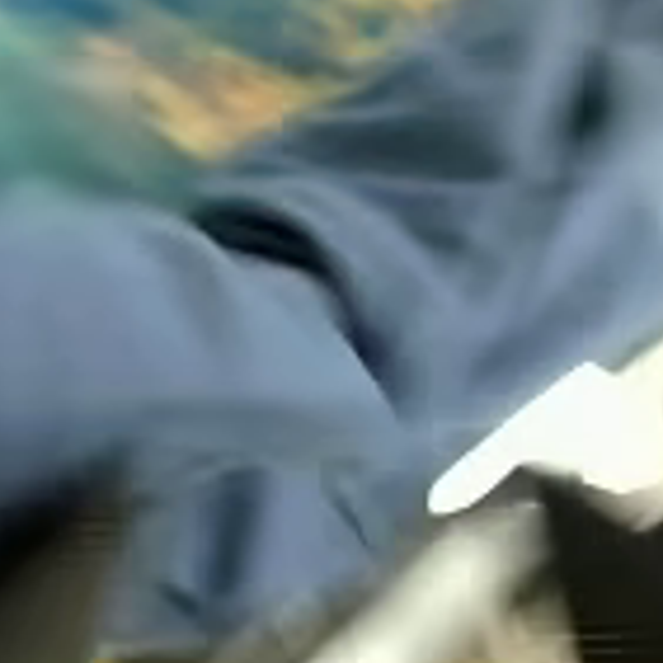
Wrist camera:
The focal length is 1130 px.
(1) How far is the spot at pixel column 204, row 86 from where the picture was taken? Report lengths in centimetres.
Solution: 47.8 centimetres
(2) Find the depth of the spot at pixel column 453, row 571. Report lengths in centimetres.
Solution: 62.0 centimetres
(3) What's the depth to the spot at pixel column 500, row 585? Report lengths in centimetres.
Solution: 65.6 centimetres
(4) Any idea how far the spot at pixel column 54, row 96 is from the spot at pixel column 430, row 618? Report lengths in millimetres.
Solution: 340 millimetres
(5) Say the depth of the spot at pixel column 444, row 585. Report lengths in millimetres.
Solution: 614 millimetres
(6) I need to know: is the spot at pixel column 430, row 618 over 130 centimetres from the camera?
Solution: no
